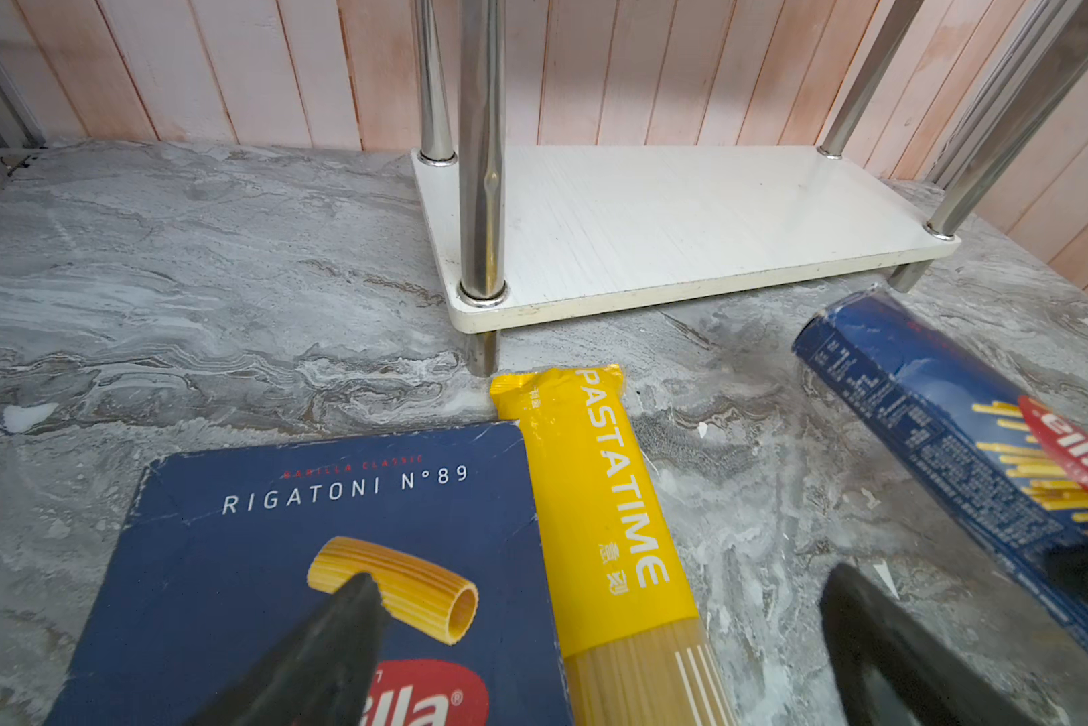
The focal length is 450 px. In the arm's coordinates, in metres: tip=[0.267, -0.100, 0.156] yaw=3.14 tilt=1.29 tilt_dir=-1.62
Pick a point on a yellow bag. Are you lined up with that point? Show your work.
Yellow bag: at (596, 478)
Spot straight below the gripper: (558, 689)
Error right in the image: about 0.019 m
Error up in the image: about 0.093 m
Image right, in the arm's axes = (cos(yaw), sin(yaw)) = (cos(3.14), sin(3.14)) = (-1.000, 0.002)
Image up, in the arm's axes = (-sin(yaw), cos(yaw)) = (-0.002, -1.000)
Move = error right * image right + error up * image up = 0.019 * (-1.000, 0.002) + 0.093 * (-0.002, -1.000) = (-0.019, -0.093) m
New position = tip + move = (0.267, -0.100) + (-0.019, -0.093) = (0.248, -0.193) m
Length of the move = sqrt((-0.019)^2 + (-0.093)^2) = 0.095 m
Lined up (within 0.02 m)? 0.095 >= 0.02, so no
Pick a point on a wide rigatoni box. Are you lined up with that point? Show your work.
Wide rigatoni box: at (248, 547)
Spot straight below the gripper: (558, 689)
Error right in the image: about -0.111 m
Error up in the image: about 0.037 m
Image right, in the arm's axes = (cos(yaw), sin(yaw)) = (cos(3.14), sin(3.14)) = (-1.000, 0.002)
Image up, in the arm's axes = (-sin(yaw), cos(yaw)) = (-0.002, -1.000)
Move = error right * image right + error up * image up = -0.111 * (-1.000, 0.002) + 0.037 * (-0.002, -1.000) = (0.111, -0.037) m
New position = tip + move = (0.267, -0.100) + (0.111, -0.037) = (0.378, -0.137) m
Length of the move = sqrt(0.111^2 + (-0.037)^2) = 0.117 m
Lined up (within 0.02 m)? 0.117 >= 0.02, so no
